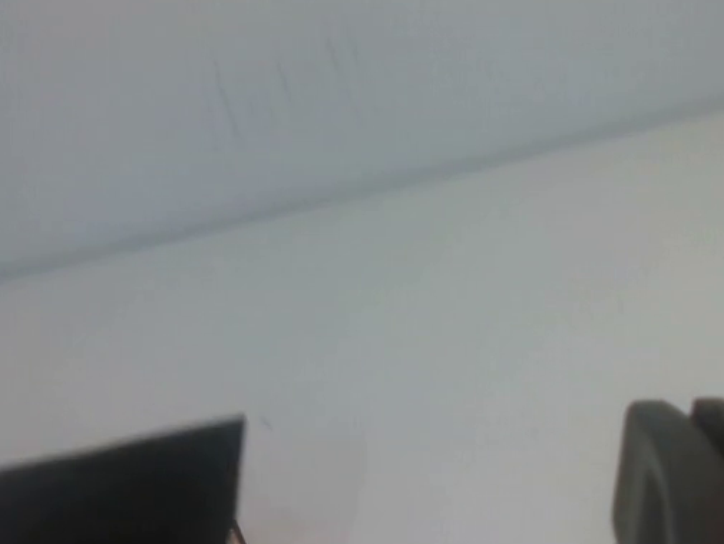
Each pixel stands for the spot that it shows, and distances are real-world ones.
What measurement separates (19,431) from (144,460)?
0.198m

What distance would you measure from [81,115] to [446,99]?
33.1cm

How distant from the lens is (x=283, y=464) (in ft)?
1.658

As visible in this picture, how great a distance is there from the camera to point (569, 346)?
0.541 m

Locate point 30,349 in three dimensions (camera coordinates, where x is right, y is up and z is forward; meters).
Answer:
(-0.278, -0.065, 0.723)

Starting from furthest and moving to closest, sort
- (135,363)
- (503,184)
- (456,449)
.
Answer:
(503,184), (135,363), (456,449)

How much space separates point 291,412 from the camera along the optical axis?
549 millimetres

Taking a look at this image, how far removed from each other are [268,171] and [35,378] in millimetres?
284

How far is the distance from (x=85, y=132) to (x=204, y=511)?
480mm

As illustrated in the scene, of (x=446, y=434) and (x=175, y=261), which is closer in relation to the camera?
(x=446, y=434)

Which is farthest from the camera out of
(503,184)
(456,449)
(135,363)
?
(503,184)

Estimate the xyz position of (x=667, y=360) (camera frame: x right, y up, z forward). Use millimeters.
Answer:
(177, -52, 506)

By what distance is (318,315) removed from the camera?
65.6 cm

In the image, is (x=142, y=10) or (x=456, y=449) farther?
(x=142, y=10)

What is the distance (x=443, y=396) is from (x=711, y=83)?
0.466 meters

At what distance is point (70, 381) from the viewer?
65.8 cm

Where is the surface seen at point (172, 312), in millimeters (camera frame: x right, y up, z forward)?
(-159, -34, 721)

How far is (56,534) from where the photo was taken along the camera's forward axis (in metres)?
0.426

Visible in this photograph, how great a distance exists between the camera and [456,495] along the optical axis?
450 mm

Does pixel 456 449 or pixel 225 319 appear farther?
pixel 225 319

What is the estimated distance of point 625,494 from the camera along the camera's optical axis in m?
0.118

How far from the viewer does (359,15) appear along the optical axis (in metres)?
0.750

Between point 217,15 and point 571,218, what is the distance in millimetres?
342
